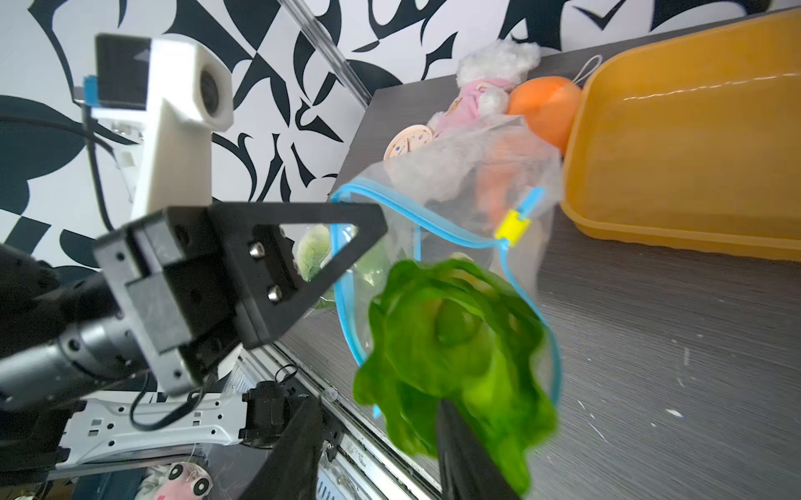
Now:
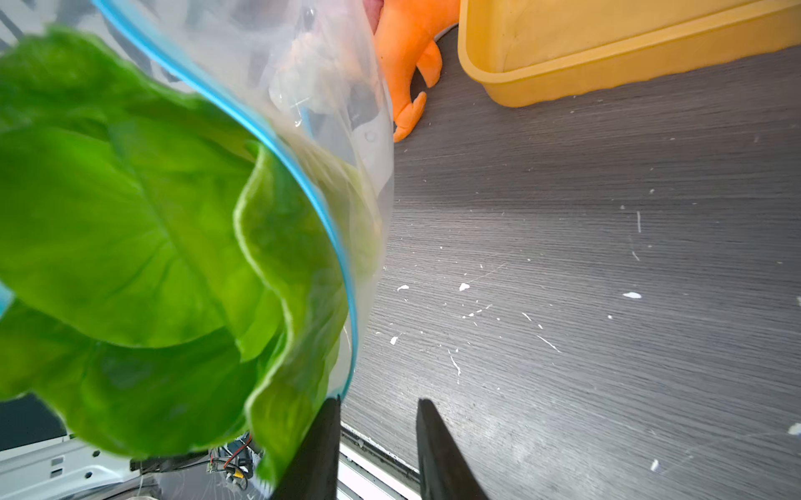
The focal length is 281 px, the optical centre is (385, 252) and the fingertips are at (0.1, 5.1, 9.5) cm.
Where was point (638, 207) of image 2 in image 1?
[686, 345]
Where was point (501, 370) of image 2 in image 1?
[553, 443]
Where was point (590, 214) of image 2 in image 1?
[646, 338]
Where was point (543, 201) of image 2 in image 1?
[607, 316]
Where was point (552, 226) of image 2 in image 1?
[613, 338]
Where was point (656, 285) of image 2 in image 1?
[695, 411]
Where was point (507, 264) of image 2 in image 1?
[569, 357]
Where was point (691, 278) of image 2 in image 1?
[726, 414]
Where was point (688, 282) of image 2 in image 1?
[723, 416]
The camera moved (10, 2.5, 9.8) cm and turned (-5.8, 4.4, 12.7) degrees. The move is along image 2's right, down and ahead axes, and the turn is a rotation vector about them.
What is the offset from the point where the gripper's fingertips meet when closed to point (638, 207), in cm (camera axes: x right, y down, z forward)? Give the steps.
Match in image 1: (686, 345)
Lens distortion: small, but non-square pixels can throw off triangulation
Estimated depth: about 22.8 cm
Right of the camera: about 20.6 cm
Down from the camera: about -3.4 cm
Offset = (right, down, depth) - fingertips = (20.6, -3.4, 22.8) - (0.1, 5.1, 9.5) = (20.5, -8.5, 13.3) cm
Between the fingers? no
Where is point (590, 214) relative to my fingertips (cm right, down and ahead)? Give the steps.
Match in image 1: (646, 338)
Lens distortion: small, but non-square pixels can throw off triangulation
Estimated depth: about 24.5 cm
Right of the camera: about 18.0 cm
Down from the camera: about -3.1 cm
Offset = (right, down, depth) - fingertips = (18.0, -3.1, 24.5) - (0.1, 5.1, 9.5) = (17.9, -8.2, 15.0) cm
Between the fingers? no
